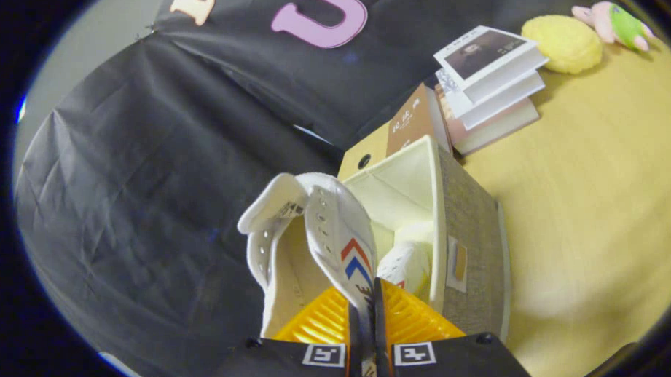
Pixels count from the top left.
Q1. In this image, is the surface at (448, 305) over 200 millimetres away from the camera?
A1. no

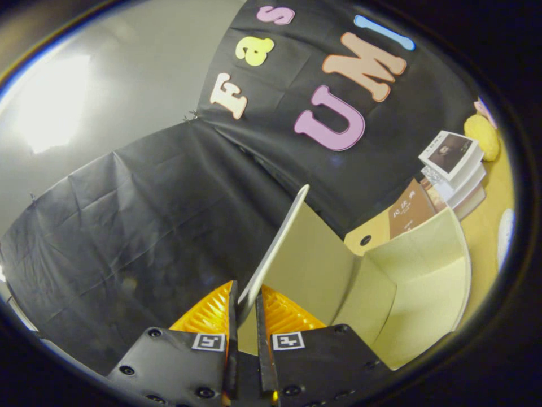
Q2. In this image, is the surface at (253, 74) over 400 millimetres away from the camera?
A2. yes

